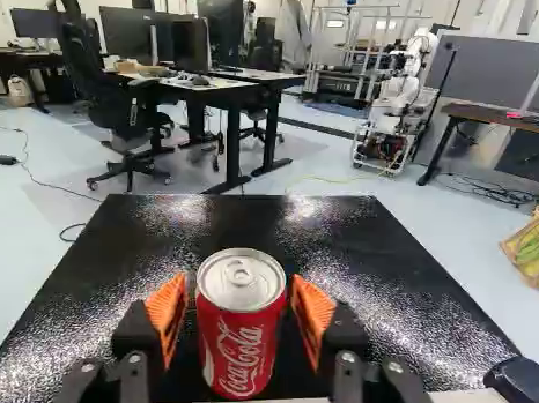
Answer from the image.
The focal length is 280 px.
I need the length of the red soda can. [inches] Leave out the unit.
=> 4.4
will need to grip the red soda can, how wide is it
[inches] Leave out the unit.
=> 2.0
